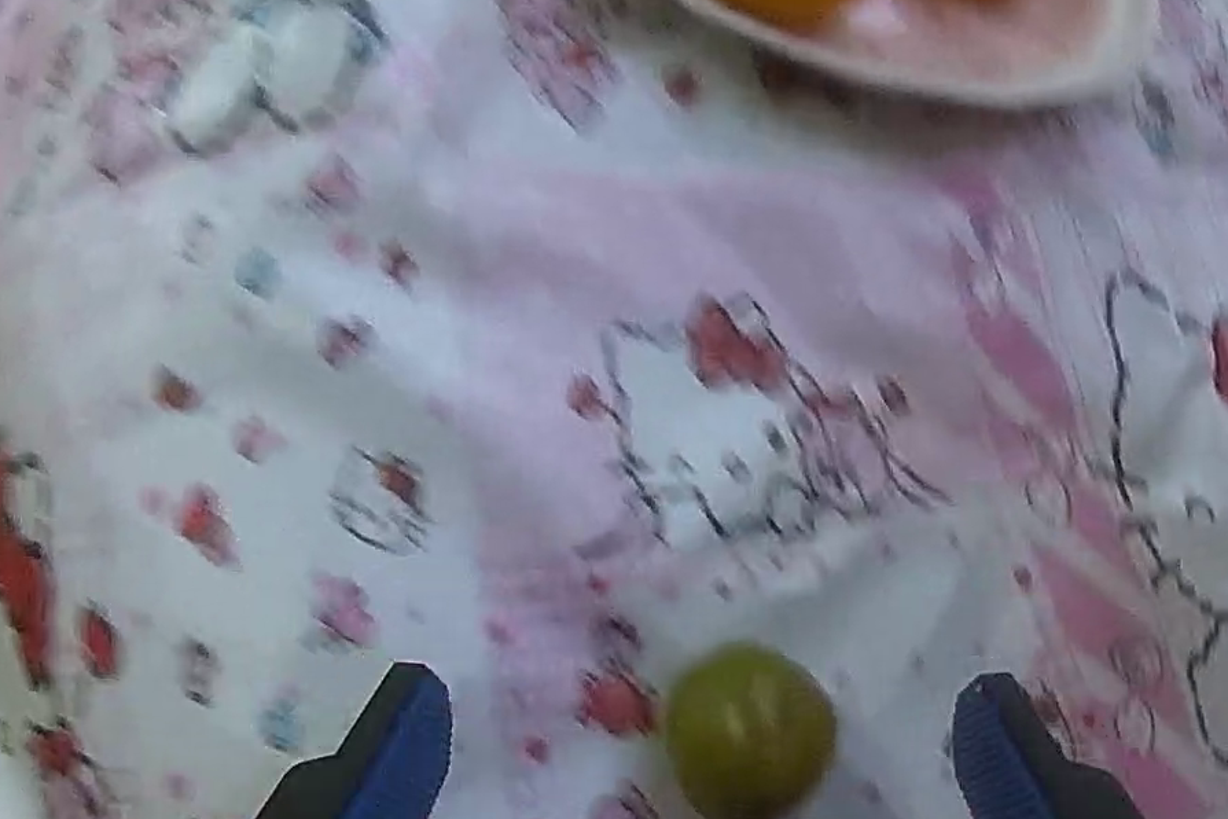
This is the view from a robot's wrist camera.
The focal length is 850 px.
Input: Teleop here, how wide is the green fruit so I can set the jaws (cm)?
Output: Approx. 2.8 centimeters.
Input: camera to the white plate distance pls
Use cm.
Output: Approx. 22.3 centimeters.
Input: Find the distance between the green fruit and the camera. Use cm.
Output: Approx. 13.0 centimeters.
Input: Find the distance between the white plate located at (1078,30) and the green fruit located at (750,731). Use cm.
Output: Approx. 23.1 centimeters.
